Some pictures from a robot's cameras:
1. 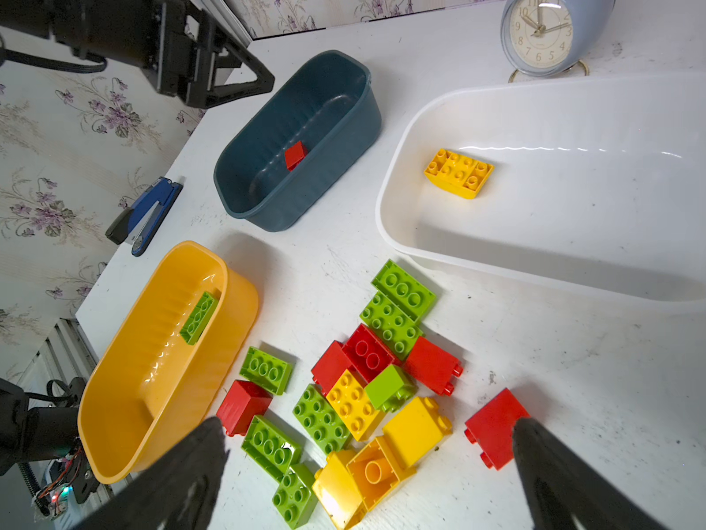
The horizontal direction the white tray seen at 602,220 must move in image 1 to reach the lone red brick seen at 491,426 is left.
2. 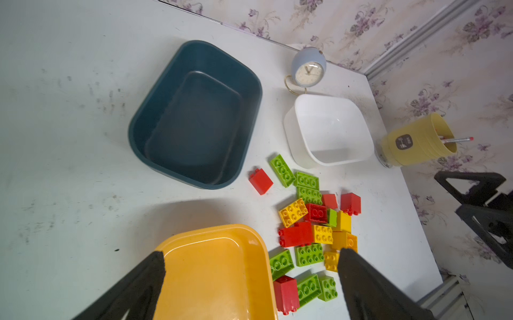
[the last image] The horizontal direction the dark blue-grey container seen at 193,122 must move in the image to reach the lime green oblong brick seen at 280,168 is right.
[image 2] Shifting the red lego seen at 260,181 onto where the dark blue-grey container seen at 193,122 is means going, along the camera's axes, 12.8 centimeters left, 10.6 centimeters up and 1.3 centimeters back.
